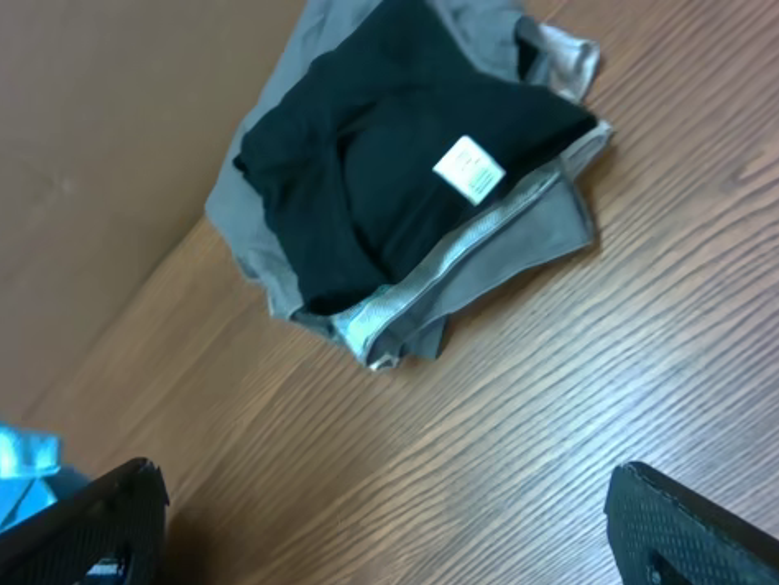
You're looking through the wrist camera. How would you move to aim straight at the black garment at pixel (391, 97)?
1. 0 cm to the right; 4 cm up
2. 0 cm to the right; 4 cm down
1
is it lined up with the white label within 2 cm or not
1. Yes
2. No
2
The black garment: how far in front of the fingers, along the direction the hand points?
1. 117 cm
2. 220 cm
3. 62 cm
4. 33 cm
4
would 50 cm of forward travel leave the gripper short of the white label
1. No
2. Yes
1
